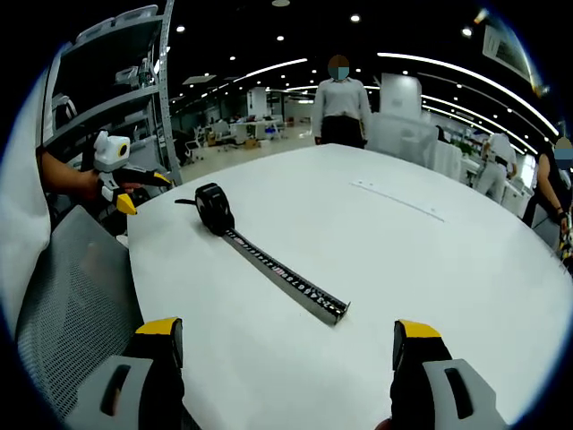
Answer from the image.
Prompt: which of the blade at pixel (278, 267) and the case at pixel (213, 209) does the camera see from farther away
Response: the case

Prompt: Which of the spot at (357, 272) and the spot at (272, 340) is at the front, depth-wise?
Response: the spot at (272, 340)

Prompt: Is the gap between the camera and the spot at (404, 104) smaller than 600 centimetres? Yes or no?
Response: yes

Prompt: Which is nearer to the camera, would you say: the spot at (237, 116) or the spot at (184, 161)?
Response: the spot at (184, 161)

